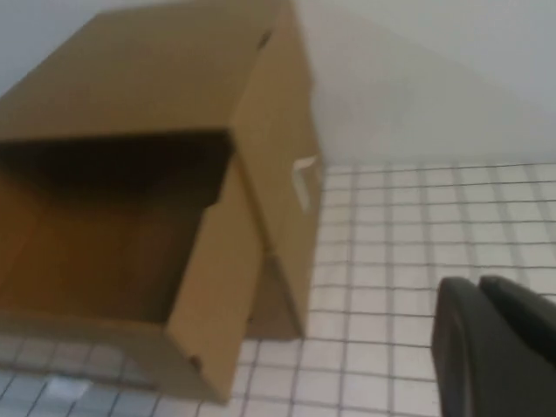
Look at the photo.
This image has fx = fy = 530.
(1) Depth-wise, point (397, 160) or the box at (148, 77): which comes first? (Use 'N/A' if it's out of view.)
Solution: The box at (148, 77)
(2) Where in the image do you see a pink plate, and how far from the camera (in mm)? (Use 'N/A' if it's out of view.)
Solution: N/A
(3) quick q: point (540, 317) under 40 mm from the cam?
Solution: No
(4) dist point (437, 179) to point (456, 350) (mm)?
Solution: 733 mm
